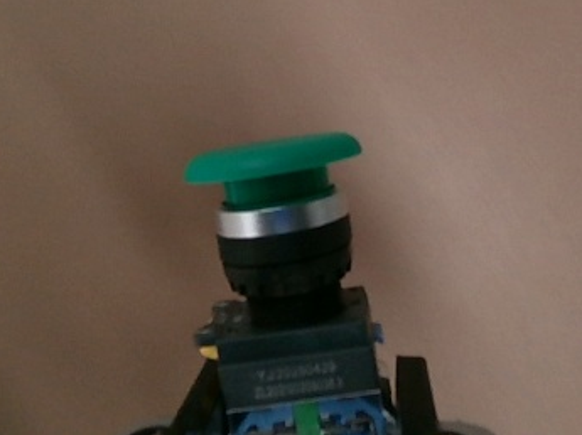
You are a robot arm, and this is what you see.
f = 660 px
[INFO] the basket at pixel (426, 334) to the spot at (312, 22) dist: Not in view
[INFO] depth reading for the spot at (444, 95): 290 mm
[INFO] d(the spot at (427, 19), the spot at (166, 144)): 132 mm
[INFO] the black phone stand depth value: Not in view
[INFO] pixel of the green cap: (274, 162)
